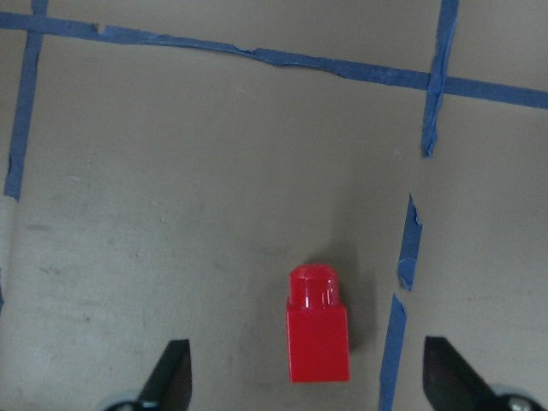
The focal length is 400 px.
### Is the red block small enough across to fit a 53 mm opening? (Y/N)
Y

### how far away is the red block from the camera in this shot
203 mm

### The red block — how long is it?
61 mm

